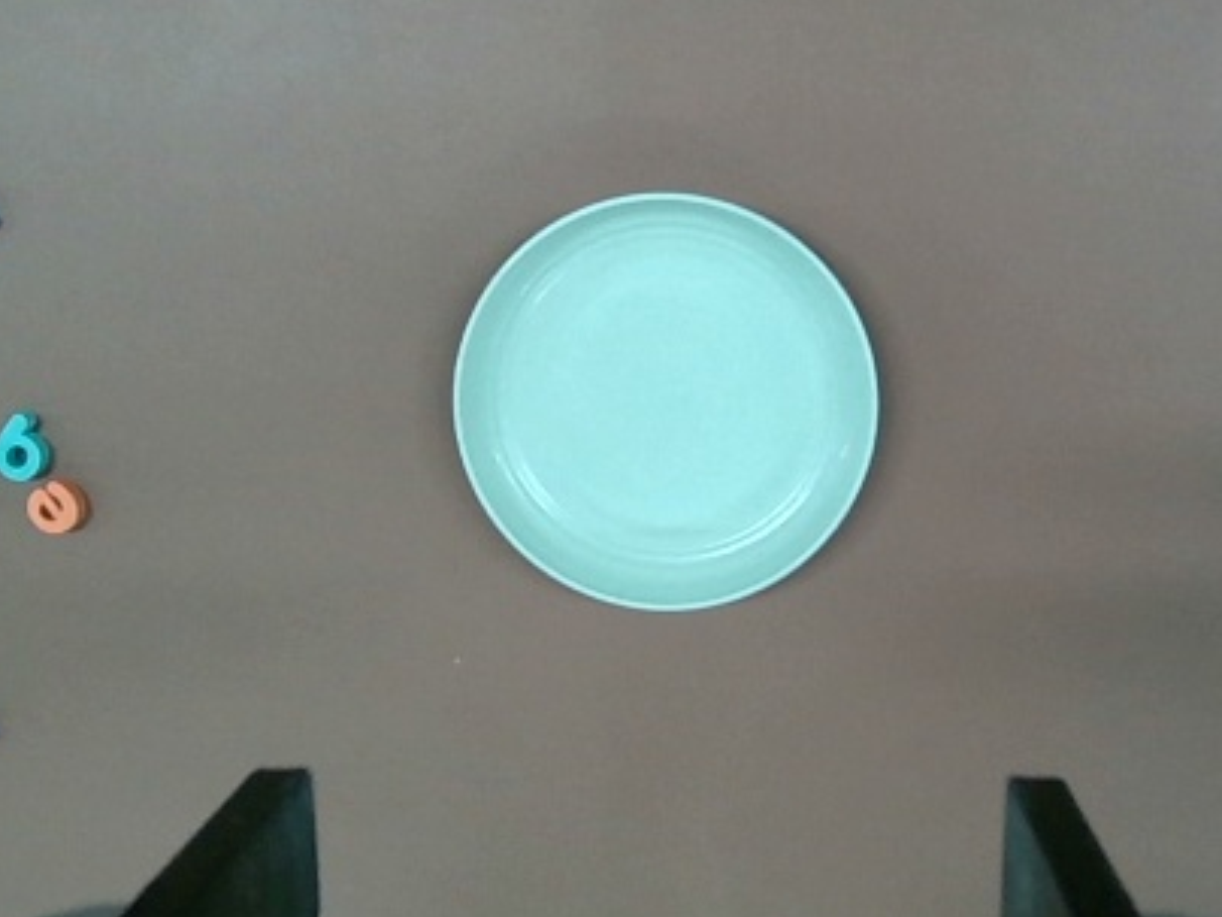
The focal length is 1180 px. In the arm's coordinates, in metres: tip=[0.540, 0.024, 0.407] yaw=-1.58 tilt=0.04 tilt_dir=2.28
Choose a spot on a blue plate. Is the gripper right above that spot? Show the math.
Blue plate: at (663, 385)
Going straight down, the gripper lands at: (745, 380)
Error right in the picture: about -0.039 m
Error up in the picture: about -0.003 m
Picture right, in the arm's axes = (cos(yaw), sin(yaw)) = (cos(-1.58), sin(-1.58)) = (-0.009, -1.000)
Picture up, in the arm's axes = (-sin(yaw), cos(yaw)) = (1.000, -0.009)
Move = error right * picture right + error up * picture up = -0.039 * (-0.009, -1.000) + (-0.003) * (1.000, -0.009) = (-0.003, 0.039) m
Target = tip + move = (0.540, 0.024) + (-0.003, 0.039) = (0.537, 0.063) m
Distance to move = sqrt((-0.003)^2 + 0.039^2) = 0.039 m
Lined up (within 0.02 m)? 0.039 >= 0.02, so no
